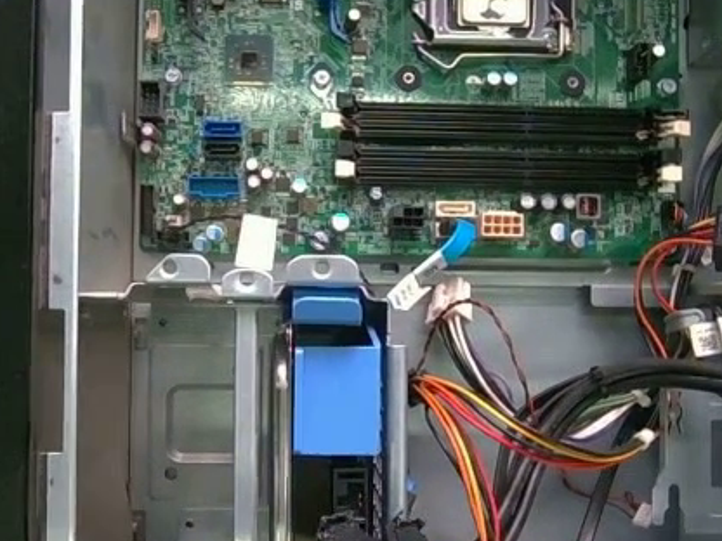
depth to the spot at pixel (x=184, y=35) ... 12.1 in.
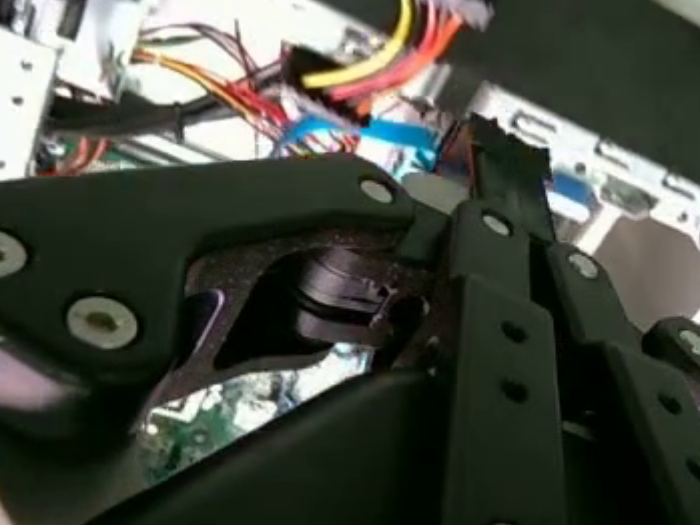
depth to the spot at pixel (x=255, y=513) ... 2.7 in.
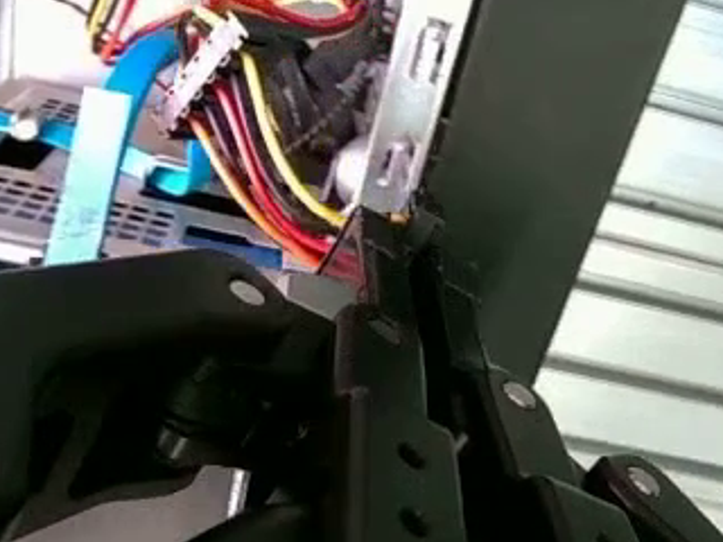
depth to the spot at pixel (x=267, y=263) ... 9.7 in.
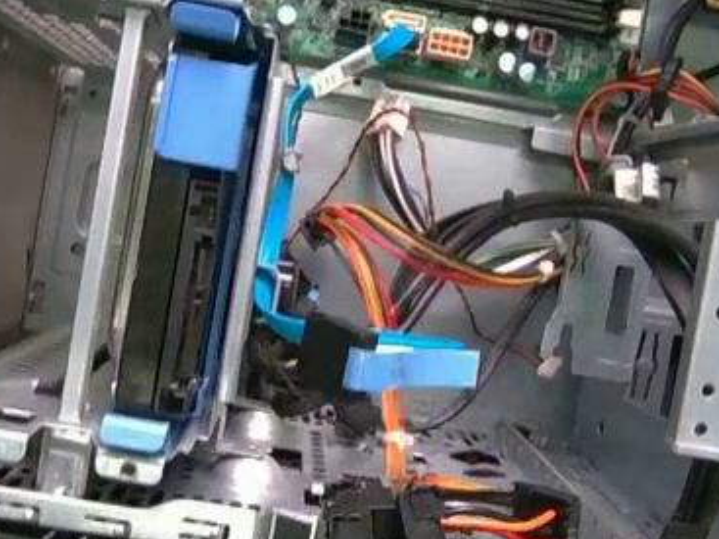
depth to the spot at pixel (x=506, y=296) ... 14.2 in.
